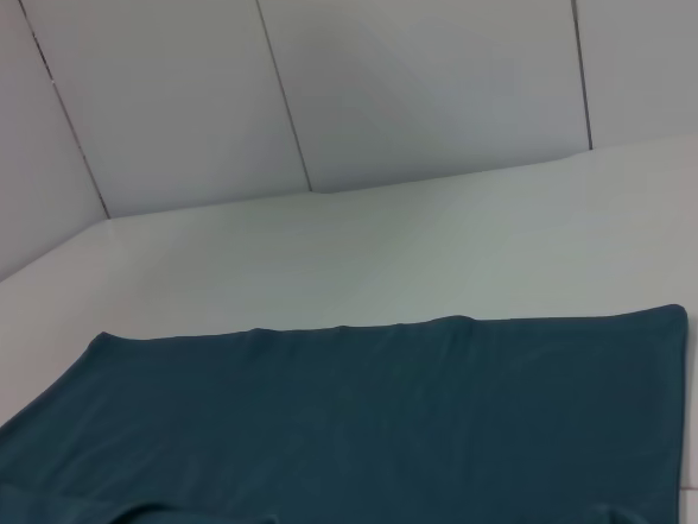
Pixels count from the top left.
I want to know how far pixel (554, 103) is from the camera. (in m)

Roughly 0.870 metres.

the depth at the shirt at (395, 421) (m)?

The camera is 0.477 metres from the shirt at (395, 421).

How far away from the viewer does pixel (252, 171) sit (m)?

Maybe 1.063 metres.

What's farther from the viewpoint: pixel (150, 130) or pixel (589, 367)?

It would be pixel (150, 130).

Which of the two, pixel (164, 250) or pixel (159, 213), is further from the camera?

Pixel (159, 213) lies farther out.

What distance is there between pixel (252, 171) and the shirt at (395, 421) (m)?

Just about 0.656 metres.

